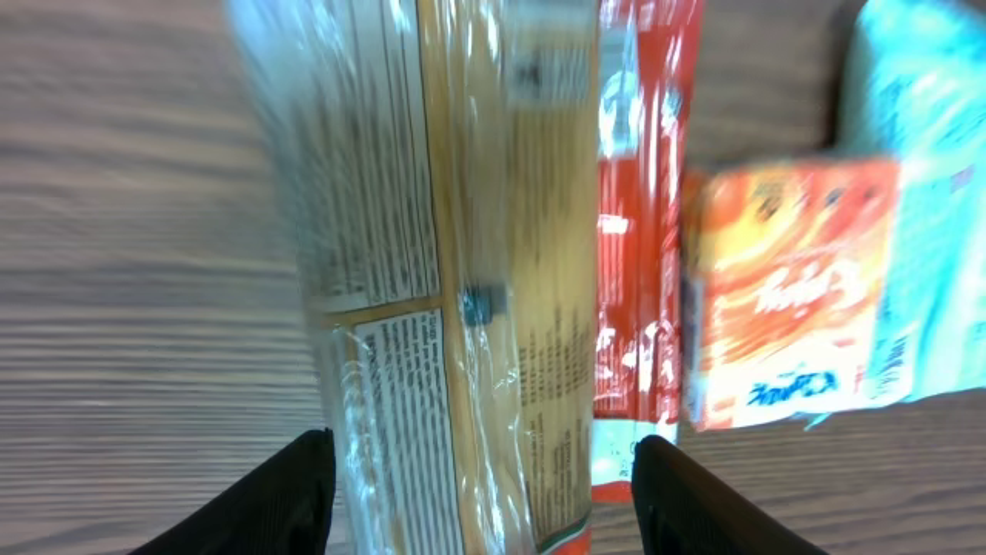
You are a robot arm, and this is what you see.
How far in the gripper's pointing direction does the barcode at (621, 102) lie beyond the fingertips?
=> 0.063m along the approach axis.
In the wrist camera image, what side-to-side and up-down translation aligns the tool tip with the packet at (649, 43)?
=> Move the gripper 0.040m to the right and 0.072m up.
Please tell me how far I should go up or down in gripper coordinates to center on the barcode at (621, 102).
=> The up/down move of the end effector in its own frame that lines it up with the barcode at (621, 102) is 0.058m up.
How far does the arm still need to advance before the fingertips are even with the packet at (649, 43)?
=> The packet at (649, 43) is 0.067m ahead.
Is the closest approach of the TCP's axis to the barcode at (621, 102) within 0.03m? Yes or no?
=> No
